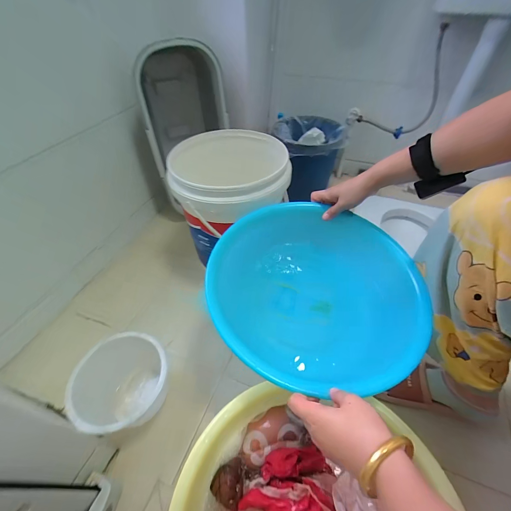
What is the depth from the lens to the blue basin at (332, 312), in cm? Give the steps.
Opposite edges: (206, 300), (430, 300)
Actual size across the line of sight ≈ 41.7 cm
Size in pixels = 430 - 206 = 224 px
Focal length ≈ 260 px
Depth = focal length · actual size / size in pixels = 260 · 41.7 / 224 = 48.4 cm
